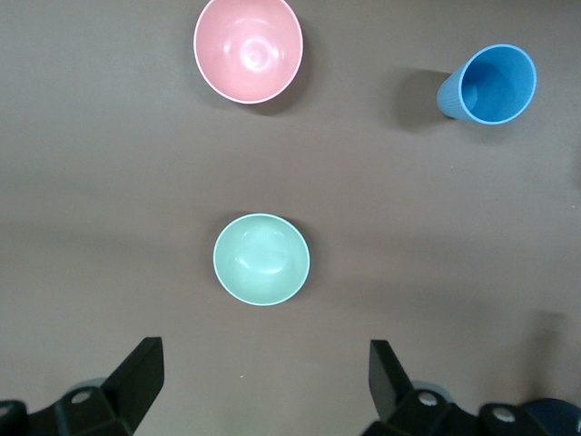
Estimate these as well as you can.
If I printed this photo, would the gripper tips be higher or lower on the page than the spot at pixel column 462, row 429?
higher
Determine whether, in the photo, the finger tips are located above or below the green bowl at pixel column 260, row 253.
below
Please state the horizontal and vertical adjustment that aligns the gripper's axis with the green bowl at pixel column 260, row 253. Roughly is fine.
left by 3 cm; down by 4 cm
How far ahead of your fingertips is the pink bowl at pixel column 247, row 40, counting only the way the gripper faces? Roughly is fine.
34 cm
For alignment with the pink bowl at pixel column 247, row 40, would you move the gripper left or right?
left
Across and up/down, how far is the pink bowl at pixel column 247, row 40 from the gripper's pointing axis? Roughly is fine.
left by 5 cm; up by 26 cm
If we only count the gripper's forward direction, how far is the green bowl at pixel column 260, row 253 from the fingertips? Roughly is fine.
38 cm
